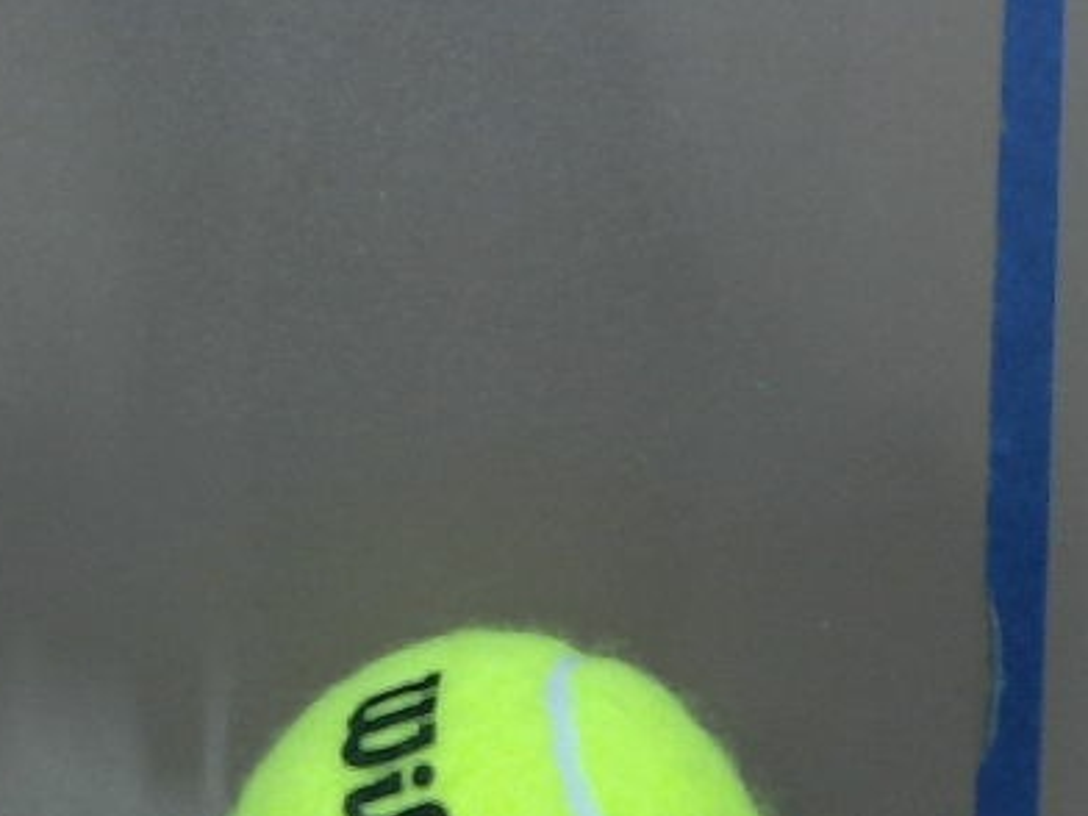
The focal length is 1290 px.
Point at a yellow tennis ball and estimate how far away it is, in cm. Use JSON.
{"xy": [503, 778], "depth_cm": 13.3}
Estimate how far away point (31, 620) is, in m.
0.187
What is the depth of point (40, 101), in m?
0.192
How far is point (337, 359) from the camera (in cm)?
19.3
